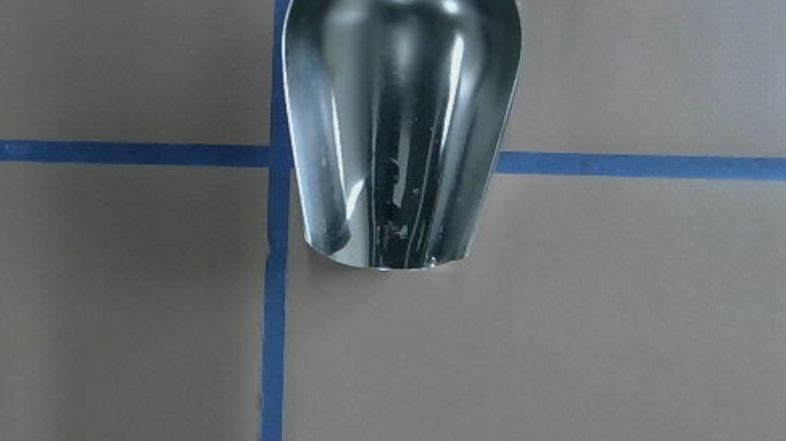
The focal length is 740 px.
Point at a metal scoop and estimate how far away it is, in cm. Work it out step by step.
Position in the image: (401, 98)
Opposite edges: (289, 11), (517, 11)
Apparent size = 517 - 289 = 228 px
Real size ~ 9.1 cm
Depth = focal length * real size / apparent size = 740 * 9.1 / 228 = 29.5 cm
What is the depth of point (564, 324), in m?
0.335
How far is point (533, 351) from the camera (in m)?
0.335
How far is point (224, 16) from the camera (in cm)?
34.5
